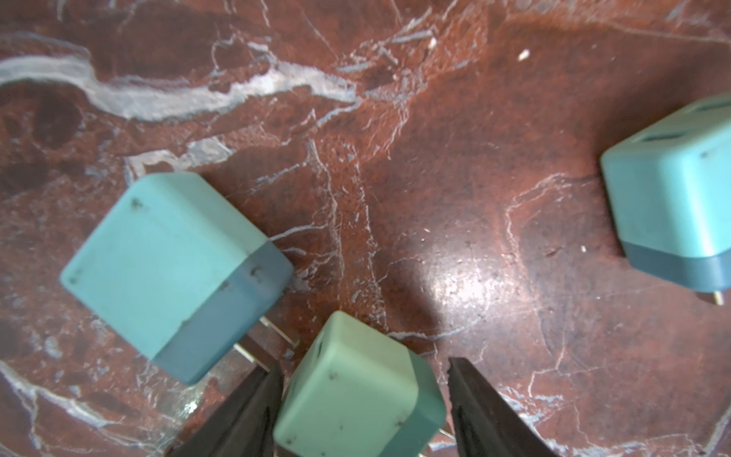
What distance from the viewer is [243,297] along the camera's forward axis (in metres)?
0.069

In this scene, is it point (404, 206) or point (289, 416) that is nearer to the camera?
point (289, 416)

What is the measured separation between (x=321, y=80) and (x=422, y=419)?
100mm

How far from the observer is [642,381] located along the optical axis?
0.115 meters

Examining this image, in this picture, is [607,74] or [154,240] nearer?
[154,240]

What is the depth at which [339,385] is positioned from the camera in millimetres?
70

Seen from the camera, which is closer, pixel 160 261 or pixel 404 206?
pixel 160 261

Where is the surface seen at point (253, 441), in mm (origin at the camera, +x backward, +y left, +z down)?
(-79, 34, 62)

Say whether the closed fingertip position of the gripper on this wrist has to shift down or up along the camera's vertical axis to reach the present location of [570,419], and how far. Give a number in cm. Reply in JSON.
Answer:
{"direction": "down", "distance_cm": 3.3}

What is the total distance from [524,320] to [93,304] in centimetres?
14.4

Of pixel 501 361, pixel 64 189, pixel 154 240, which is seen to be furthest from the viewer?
pixel 501 361

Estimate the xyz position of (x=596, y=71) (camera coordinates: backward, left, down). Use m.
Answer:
(-0.086, -0.078, -0.049)

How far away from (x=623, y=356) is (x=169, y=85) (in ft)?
0.661

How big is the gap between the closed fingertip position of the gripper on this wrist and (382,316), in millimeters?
20

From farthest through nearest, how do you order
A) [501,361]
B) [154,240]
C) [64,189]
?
[501,361]
[64,189]
[154,240]

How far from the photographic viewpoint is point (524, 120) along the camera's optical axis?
88 mm

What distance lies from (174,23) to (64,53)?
0.113 ft

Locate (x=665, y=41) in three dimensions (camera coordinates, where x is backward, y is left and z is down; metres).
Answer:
(-0.085, -0.100, -0.058)

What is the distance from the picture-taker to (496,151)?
9.0cm

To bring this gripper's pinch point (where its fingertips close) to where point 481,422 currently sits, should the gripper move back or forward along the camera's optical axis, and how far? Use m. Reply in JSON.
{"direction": "back", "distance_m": 0.026}

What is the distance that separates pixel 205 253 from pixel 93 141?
5.9 centimetres

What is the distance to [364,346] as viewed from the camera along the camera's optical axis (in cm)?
7.7

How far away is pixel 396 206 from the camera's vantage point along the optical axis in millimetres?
92

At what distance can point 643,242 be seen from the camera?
86 millimetres

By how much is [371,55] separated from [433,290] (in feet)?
0.265

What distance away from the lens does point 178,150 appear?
0.085 m

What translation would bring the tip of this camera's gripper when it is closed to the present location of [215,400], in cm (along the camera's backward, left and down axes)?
(-1.1, 6.2, 1.7)
